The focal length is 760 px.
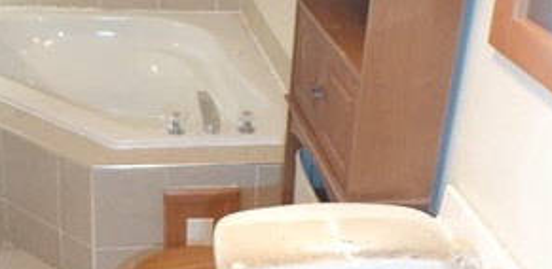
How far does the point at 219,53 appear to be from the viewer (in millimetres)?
3213

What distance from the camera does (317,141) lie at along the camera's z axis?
153 cm

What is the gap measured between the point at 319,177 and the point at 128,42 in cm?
196

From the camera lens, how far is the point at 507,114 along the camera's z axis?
1199 millimetres

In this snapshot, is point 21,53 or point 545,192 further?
point 21,53

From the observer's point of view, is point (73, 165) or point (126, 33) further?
point (126, 33)

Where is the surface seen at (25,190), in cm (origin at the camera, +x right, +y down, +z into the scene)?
(-83, 19, 248)

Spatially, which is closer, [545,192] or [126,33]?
[545,192]

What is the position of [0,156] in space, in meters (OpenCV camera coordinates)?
(-0.92, 0.07, 2.49)

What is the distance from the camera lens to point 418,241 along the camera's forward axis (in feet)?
4.06

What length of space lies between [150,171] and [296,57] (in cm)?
80

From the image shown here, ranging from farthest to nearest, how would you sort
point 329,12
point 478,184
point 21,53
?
1. point 21,53
2. point 329,12
3. point 478,184

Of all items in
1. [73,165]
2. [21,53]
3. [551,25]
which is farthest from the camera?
[21,53]

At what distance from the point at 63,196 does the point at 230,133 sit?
0.57 metres

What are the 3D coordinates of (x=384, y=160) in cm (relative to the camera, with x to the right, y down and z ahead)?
(18, 4, 134)

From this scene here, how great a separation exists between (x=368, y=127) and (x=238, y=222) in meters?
0.27

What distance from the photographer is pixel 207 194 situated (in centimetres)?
236

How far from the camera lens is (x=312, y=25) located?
155 cm

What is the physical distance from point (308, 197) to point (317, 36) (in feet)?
1.30

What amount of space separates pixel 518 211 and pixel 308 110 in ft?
1.80

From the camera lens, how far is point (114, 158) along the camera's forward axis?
2313mm

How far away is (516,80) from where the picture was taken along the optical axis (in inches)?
45.9

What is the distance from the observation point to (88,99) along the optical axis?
334cm
